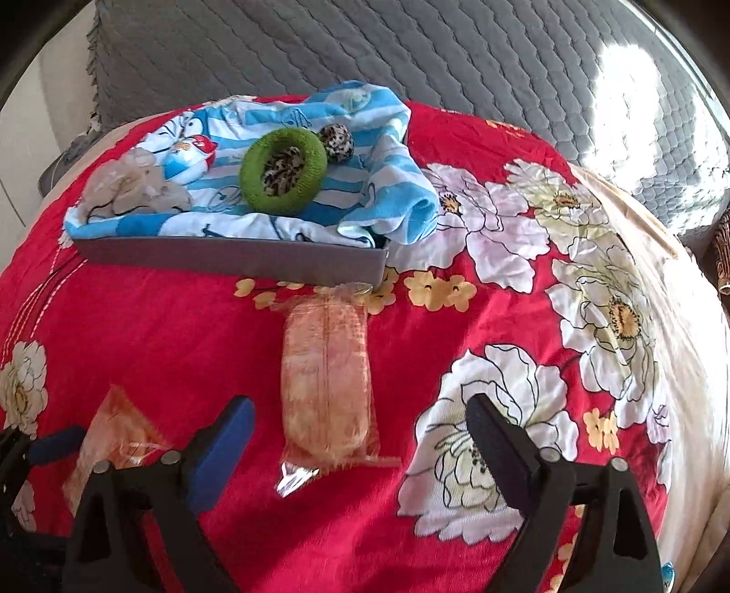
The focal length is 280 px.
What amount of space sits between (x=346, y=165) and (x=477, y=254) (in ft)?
0.483

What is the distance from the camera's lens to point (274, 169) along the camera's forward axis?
0.197 metres

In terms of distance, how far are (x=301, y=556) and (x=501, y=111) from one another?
25.82 inches

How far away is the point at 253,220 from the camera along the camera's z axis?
0.493ft

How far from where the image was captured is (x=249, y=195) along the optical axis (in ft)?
0.604

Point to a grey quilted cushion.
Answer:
[365, 45]

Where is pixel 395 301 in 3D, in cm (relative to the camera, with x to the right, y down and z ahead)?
(1.9, -1.0, 16.0)

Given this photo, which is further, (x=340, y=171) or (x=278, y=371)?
(x=340, y=171)

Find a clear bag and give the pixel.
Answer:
[137, 187]

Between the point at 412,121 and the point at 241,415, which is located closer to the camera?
the point at 241,415

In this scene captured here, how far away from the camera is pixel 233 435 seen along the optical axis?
87 millimetres

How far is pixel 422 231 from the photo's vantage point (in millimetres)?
136

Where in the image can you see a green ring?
(283, 171)

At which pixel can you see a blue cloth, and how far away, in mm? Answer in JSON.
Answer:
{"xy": [319, 118], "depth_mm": 246}

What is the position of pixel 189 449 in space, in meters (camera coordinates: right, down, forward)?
(-0.054, 0.041, 0.069)

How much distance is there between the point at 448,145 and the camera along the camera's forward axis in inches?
10.50

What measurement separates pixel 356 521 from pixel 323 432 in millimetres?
46

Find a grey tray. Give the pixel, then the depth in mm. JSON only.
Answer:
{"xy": [237, 262], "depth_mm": 162}

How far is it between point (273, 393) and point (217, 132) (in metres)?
0.329

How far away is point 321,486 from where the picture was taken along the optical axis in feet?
0.360

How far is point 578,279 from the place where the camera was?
178 mm

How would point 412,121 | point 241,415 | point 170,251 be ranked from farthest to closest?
point 412,121
point 170,251
point 241,415

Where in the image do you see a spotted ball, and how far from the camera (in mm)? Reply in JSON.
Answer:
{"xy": [337, 142], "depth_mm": 206}
